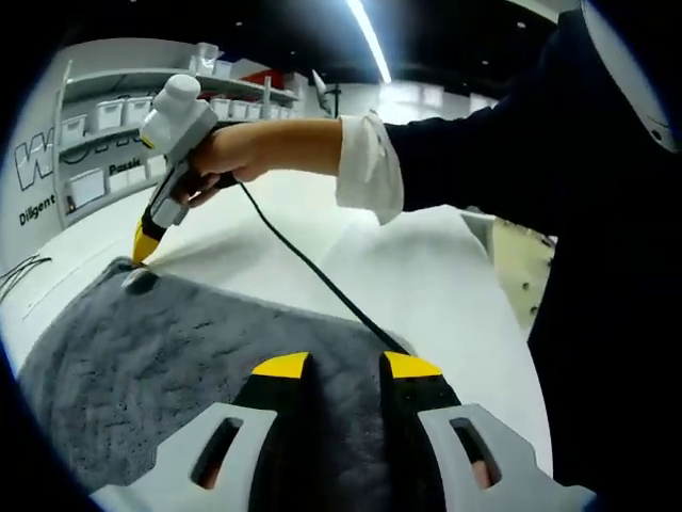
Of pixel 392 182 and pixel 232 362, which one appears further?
pixel 392 182

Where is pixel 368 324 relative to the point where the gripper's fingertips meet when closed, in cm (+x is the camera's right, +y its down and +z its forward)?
(2.0, 0.0, 3.8)

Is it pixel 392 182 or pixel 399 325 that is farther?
pixel 392 182

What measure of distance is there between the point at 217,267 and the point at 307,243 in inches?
4.38

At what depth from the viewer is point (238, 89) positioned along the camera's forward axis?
2297 millimetres

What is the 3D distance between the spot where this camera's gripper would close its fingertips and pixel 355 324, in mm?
39

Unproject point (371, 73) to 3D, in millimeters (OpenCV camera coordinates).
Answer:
(625, -4309, 4022)

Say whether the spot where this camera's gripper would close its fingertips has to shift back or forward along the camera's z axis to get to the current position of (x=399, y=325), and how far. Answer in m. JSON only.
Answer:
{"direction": "forward", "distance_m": 0.038}

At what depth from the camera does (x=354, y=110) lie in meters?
5.046

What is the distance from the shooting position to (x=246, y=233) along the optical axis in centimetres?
29.9

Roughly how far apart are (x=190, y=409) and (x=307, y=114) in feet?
19.201

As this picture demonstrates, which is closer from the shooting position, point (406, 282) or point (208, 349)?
point (208, 349)

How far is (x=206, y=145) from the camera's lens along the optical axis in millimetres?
168

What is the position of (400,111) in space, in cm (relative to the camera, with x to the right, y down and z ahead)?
(139.9, -366.4, 477.1)

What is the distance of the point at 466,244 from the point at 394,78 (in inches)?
234.82

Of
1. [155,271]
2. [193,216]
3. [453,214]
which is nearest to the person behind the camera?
[155,271]

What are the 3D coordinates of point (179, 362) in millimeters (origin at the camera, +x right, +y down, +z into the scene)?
(-111, 71, 110)

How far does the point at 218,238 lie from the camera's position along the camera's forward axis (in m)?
0.280

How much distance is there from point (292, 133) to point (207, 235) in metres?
0.195

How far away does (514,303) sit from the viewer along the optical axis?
4.909 ft

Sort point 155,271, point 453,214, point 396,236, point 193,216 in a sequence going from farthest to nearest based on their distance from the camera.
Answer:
1. point 453,214
2. point 193,216
3. point 396,236
4. point 155,271

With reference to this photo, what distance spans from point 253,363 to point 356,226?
0.251 metres

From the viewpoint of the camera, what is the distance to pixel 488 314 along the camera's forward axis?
0.172 meters

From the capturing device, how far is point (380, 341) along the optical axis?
14.7cm

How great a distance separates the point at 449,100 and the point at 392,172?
20.019ft

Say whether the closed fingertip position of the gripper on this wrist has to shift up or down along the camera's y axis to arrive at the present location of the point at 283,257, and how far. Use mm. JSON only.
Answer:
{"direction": "up", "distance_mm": 49}

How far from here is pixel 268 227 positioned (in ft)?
1.042
